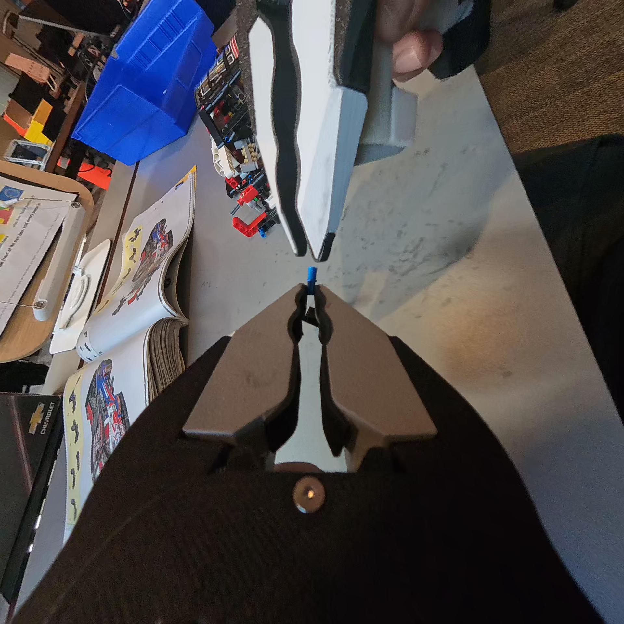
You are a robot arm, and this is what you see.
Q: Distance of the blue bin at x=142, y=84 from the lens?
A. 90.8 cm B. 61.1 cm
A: B
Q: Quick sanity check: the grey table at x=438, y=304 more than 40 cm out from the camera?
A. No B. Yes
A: A
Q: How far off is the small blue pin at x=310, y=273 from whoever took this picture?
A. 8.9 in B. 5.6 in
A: B
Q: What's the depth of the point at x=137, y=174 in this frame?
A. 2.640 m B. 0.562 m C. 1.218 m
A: B
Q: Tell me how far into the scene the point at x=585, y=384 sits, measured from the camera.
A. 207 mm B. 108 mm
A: B
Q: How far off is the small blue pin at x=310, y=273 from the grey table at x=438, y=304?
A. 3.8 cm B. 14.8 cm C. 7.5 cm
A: C
